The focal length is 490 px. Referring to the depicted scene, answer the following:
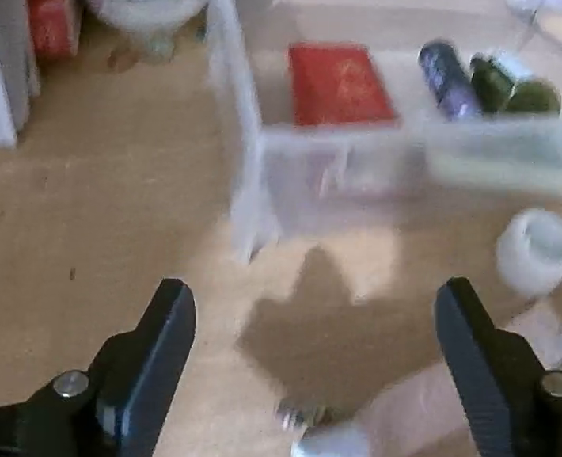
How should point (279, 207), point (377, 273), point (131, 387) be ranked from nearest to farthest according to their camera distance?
1. point (131, 387)
2. point (279, 207)
3. point (377, 273)

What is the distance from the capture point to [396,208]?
0.224 m

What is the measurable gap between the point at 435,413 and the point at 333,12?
0.245 metres

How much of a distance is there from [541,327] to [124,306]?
7.52 inches

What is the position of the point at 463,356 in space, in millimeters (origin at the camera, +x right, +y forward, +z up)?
(37, 95, -28)

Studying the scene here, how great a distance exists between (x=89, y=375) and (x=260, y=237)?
0.137 metres

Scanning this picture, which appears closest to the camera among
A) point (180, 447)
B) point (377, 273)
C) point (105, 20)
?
point (180, 447)

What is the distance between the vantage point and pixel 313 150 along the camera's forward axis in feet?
0.539

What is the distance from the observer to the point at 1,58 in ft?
0.659

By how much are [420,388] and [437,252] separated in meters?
0.080

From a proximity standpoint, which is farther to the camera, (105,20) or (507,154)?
(105,20)

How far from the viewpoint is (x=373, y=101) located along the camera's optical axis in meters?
0.268

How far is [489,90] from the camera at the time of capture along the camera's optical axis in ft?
0.845

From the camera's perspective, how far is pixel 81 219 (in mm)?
222

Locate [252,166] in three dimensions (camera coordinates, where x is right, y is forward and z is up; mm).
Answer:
(-10, 165, 21)

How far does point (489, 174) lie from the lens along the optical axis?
0.213 m

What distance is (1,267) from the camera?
0.662 ft

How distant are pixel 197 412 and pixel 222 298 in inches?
2.05

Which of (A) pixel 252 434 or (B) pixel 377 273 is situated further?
(B) pixel 377 273

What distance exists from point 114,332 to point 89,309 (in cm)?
1.6

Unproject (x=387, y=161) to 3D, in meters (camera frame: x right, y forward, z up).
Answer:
(0.041, 0.182, 0.026)

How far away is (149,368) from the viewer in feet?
0.278

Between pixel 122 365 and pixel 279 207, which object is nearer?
pixel 122 365
